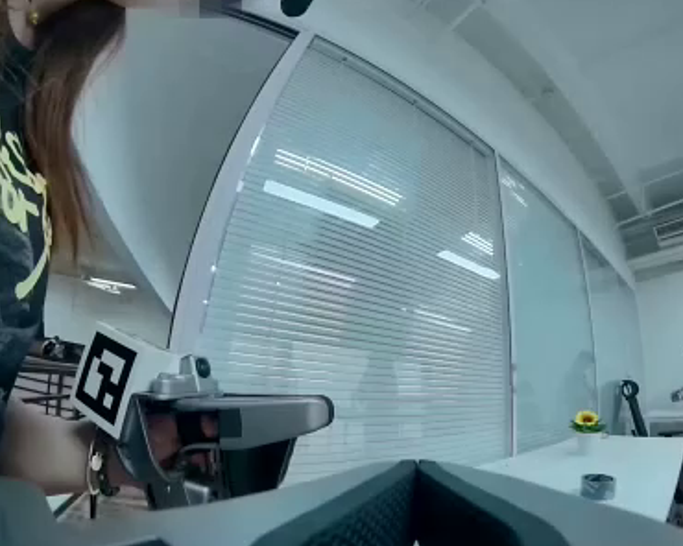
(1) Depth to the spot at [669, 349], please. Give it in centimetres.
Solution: Approximately 185.3 cm.
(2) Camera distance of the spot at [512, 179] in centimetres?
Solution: Approximately 141.4 cm.
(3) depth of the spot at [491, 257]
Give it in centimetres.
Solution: Approximately 110.8 cm.
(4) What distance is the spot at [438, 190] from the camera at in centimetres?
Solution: Approximately 109.9 cm.
